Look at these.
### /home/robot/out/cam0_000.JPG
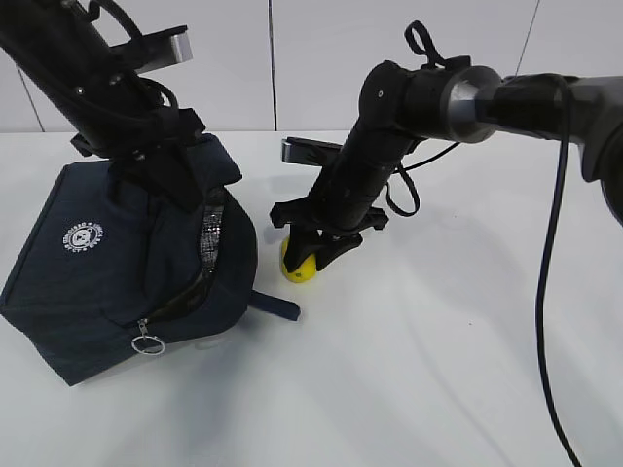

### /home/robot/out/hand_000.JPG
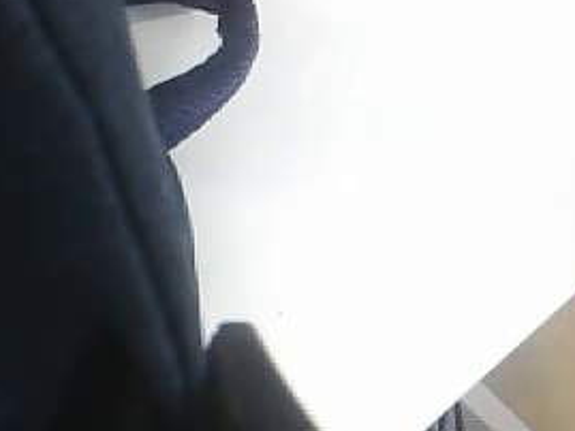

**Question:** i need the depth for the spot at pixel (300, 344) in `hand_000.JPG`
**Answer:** The spot at pixel (300, 344) in `hand_000.JPG` appears at a camera distance of 34.3 centimeters.

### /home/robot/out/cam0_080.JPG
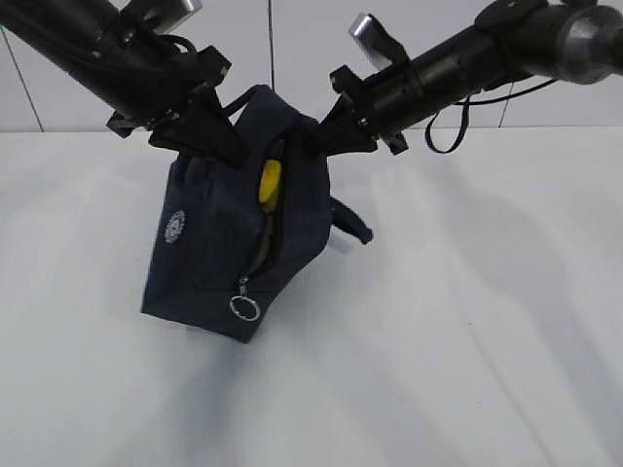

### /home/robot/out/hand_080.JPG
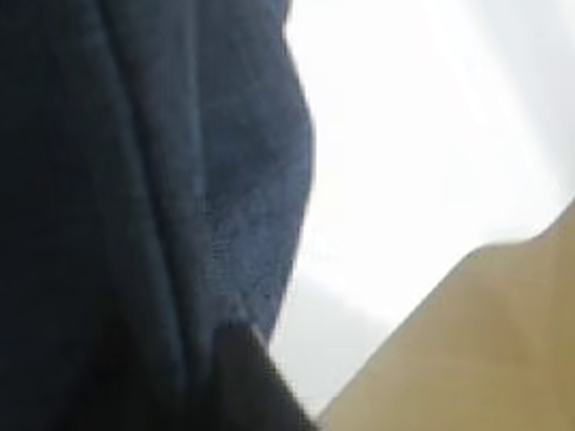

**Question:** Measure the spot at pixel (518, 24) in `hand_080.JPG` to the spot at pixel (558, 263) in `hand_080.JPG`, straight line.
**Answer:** The segment joining the spot at pixel (518, 24) in `hand_080.JPG` and the spot at pixel (558, 263) in `hand_080.JPG` has a length of 138.7 centimeters.

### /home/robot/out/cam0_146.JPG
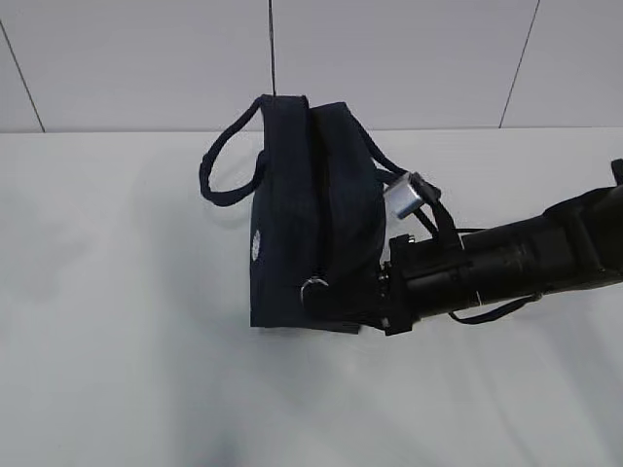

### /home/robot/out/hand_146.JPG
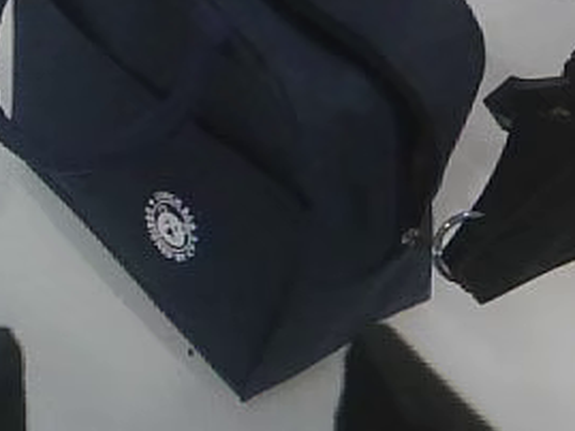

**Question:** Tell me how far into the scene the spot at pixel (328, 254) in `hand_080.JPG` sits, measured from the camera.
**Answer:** The estimated depth of the spot at pixel (328, 254) in `hand_080.JPG` from the camera is 43.5 centimeters.

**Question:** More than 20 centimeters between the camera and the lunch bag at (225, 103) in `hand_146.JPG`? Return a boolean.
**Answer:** true

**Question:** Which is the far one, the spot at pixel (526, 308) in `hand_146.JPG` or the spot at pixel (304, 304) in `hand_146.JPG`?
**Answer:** From the camera's viewpoint, the farther of the spot at pixel (526, 308) in `hand_146.JPG` and the spot at pixel (304, 304) in `hand_146.JPG` is the spot at pixel (526, 308) in `hand_146.JPG`.

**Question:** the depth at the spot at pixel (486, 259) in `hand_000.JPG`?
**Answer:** The camera's distance to the spot at pixel (486, 259) in `hand_000.JPG` comes out to 37.6 centimeters.

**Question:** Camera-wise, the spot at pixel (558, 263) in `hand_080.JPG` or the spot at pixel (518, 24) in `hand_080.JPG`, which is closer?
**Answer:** From the camera's viewpoint, the closer of the spot at pixel (558, 263) in `hand_080.JPG` and the spot at pixel (518, 24) in `hand_080.JPG` is the spot at pixel (518, 24) in `hand_080.JPG`.

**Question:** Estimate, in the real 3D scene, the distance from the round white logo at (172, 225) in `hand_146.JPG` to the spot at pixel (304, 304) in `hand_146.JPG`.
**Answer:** A string stretched from the round white logo at (172, 225) in `hand_146.JPG` to the spot at pixel (304, 304) in `hand_146.JPG` would measure 6.9 centimeters.

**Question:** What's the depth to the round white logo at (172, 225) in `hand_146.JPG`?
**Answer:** The camera sees the round white logo at (172, 225) in `hand_146.JPG` at a depth of 47.5 centimeters.

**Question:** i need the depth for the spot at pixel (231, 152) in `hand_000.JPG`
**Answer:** Seen from the camera, the spot at pixel (231, 152) in `hand_000.JPG` lies at a depth of 31.6 centimeters.

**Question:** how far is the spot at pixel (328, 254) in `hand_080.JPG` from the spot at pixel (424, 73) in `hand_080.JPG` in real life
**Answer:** Taking depth into account, the spot at pixel (424, 73) in `hand_080.JPG` and the spot at pixel (328, 254) in `hand_080.JPG` are 9.7 centimeters apart.

